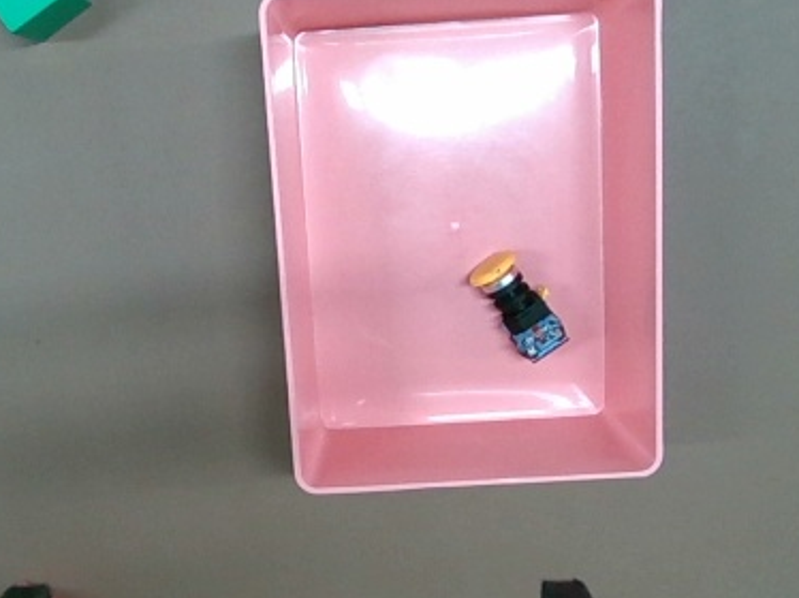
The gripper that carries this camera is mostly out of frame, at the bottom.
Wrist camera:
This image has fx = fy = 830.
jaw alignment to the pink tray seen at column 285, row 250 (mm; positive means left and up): +29, +45
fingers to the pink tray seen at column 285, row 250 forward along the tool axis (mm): 366
